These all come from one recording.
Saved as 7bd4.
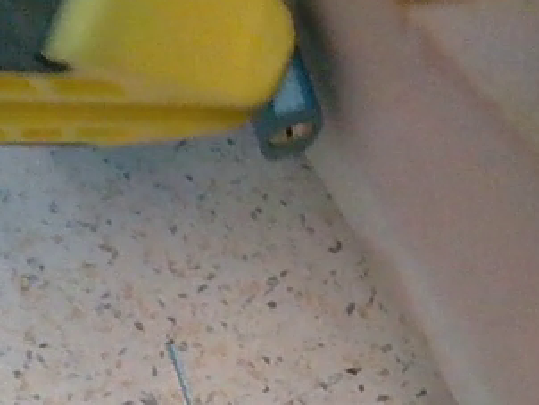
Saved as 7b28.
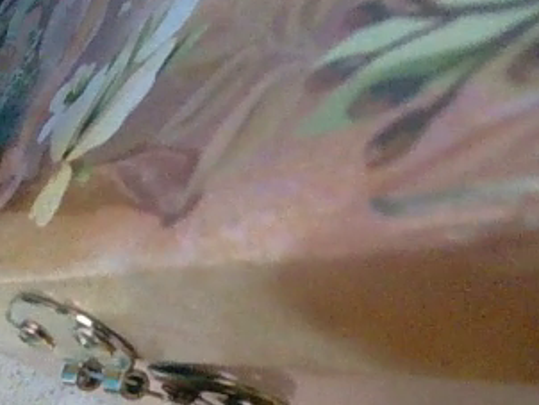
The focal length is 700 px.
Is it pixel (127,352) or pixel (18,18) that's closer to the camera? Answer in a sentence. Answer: The closer one is pixel (127,352).
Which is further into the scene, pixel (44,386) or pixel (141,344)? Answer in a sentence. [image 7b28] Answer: That's pixel (44,386).
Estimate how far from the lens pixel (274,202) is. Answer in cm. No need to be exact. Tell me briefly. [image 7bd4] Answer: 19 cm, roughly.
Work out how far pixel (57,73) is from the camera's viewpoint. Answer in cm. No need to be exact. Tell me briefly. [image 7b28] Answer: Depth: 11 cm.
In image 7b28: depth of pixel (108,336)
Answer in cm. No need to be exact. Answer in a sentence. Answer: Pixel (108,336) sits about 8 cm away.
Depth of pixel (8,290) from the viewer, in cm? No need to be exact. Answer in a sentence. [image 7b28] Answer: It's about 8 cm away.
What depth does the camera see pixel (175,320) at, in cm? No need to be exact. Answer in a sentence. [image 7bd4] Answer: It's 17 cm away.
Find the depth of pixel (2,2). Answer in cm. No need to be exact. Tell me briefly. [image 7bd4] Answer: Around 8 cm.
